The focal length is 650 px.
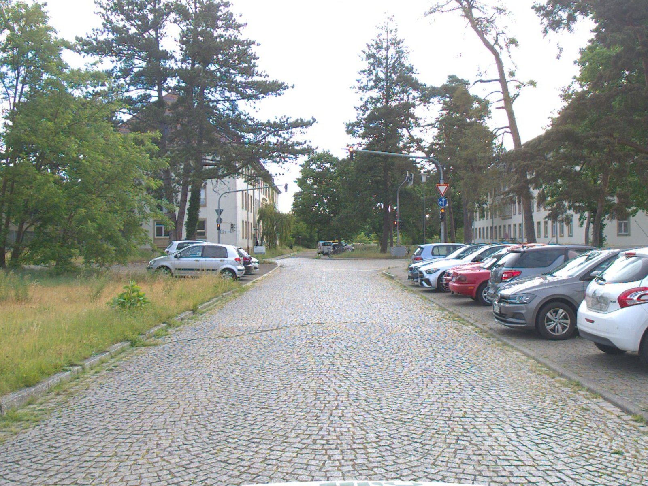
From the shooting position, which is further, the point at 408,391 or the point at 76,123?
the point at 76,123

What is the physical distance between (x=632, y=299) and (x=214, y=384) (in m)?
5.15

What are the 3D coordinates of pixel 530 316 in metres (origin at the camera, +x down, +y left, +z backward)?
(1.16, -3.41, -10.74)

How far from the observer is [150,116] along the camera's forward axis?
42.0 metres

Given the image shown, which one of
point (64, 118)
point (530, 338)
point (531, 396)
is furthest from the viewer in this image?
point (64, 118)

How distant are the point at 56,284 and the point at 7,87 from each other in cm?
724

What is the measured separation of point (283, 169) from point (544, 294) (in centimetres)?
3583

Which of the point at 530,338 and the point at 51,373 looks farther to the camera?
the point at 530,338

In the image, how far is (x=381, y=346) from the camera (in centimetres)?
967

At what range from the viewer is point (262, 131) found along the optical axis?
157ft

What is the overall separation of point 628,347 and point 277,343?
4.96m

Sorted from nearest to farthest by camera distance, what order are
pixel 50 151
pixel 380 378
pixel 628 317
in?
pixel 380 378 → pixel 628 317 → pixel 50 151

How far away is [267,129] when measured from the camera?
47.6 metres

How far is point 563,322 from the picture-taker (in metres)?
10.7

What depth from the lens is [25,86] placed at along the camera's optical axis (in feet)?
79.2

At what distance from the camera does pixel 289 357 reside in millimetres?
8727

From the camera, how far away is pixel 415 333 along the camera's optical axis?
11.2 metres

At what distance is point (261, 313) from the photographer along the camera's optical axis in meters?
14.9

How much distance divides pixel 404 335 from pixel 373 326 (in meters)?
1.10

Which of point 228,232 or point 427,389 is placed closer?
point 427,389

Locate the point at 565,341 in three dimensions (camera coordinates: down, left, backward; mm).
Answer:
(1491, -3834, -10293)

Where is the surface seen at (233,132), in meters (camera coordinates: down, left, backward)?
(-7.74, 6.61, -48.03)

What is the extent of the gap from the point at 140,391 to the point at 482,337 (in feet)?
20.4
